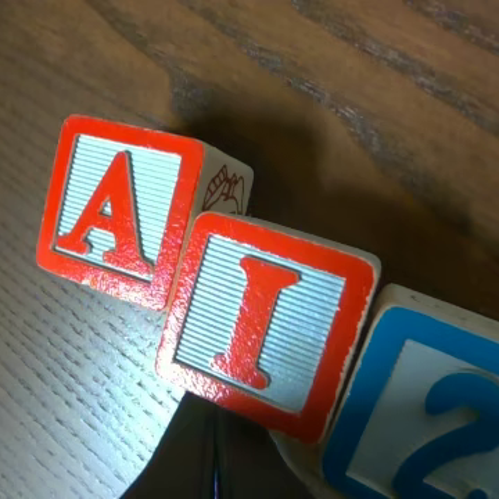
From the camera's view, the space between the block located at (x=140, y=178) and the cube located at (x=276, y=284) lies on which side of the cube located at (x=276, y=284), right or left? Left.
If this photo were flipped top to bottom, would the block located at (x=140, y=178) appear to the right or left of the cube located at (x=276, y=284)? Left.
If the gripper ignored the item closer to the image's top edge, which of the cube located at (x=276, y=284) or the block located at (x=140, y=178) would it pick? The cube.
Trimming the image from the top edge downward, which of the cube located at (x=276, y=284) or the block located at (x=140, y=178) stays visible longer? The cube.
